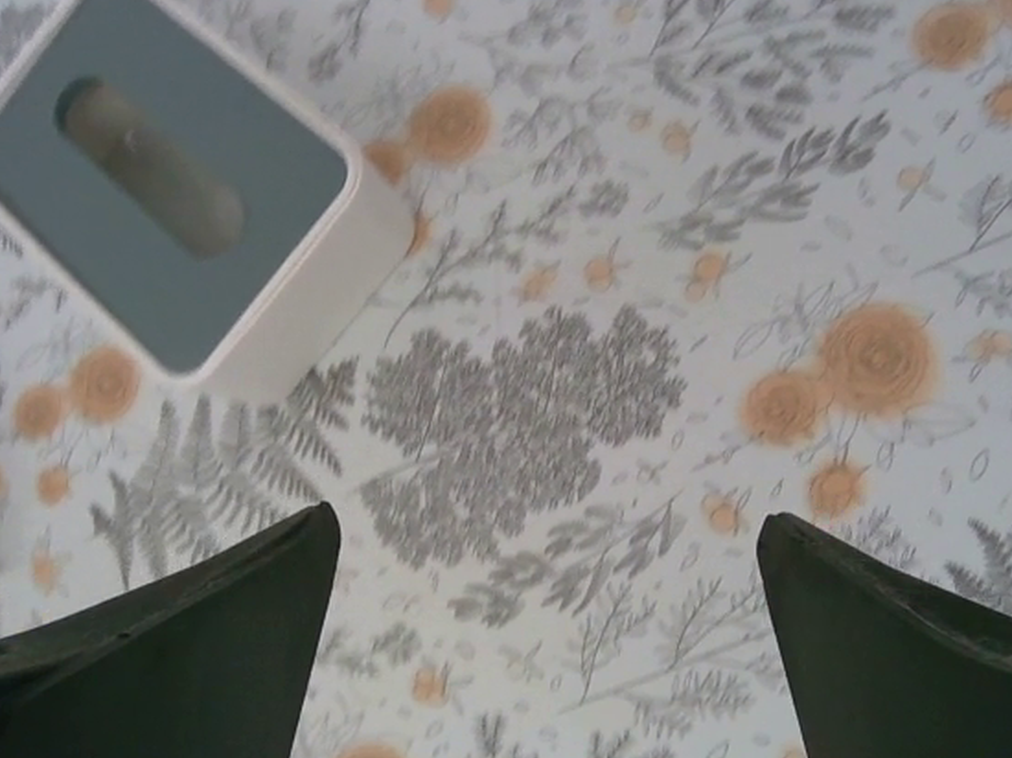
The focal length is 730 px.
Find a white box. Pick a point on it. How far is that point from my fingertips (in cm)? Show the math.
Where the fingertips would meet: pixel (545, 526), depth: about 14.9 cm
White box: pixel (183, 197), depth: about 30.3 cm
Ahead = object depth - fingertip depth = 30.3 - 14.9 = 15.4 cm
Right of the fingertips: about -15.5 cm
Down from the fingertips: about -11.8 cm
Straight-line distance = sqrt(ahead^2 + right^2 + down^2) = sqrt(15.4^2 + (-15.5)^2 + (-11.8)^2) = 24.8 cm
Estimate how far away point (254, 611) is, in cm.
10.9
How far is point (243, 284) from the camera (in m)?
0.287
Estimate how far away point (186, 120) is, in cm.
30.0
